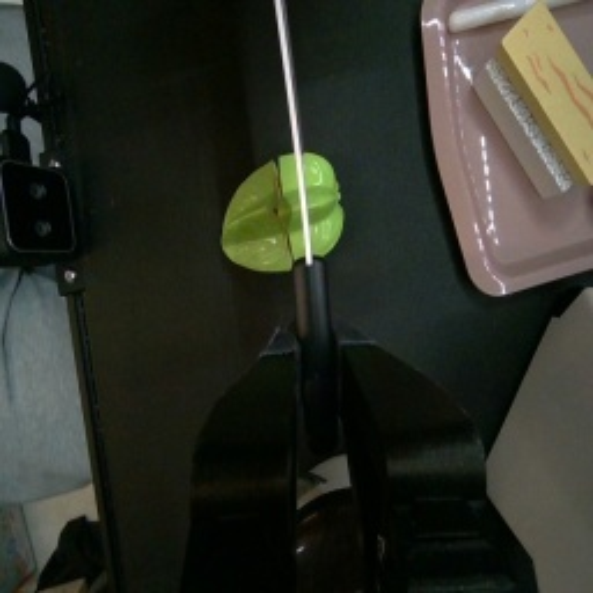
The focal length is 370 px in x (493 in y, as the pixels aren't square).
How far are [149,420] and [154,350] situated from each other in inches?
1.35

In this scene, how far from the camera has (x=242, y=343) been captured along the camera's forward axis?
0.234m

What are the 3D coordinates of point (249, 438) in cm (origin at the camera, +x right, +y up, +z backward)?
(-1.0, -2.2, -7.6)

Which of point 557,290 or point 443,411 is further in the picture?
point 557,290

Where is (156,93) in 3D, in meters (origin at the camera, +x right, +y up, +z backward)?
(-0.095, 0.100, -0.240)

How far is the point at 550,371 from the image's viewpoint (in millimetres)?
205

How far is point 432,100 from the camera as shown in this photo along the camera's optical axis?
22.4cm

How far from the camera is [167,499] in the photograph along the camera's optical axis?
0.236m

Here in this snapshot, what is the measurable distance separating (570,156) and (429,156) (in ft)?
0.242

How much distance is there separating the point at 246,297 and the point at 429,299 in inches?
4.56

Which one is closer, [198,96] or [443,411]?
[443,411]

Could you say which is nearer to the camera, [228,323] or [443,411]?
[443,411]

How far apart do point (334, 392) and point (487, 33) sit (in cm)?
21.1

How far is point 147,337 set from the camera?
23.8 cm

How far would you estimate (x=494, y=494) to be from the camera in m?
0.211

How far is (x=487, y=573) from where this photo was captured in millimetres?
64

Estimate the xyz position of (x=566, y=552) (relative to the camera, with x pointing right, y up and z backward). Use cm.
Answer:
(11.8, -8.5, -15.9)

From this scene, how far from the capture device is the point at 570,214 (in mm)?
221

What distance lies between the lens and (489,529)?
0.226 ft

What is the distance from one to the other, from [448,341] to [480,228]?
0.183ft

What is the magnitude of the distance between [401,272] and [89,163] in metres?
0.214
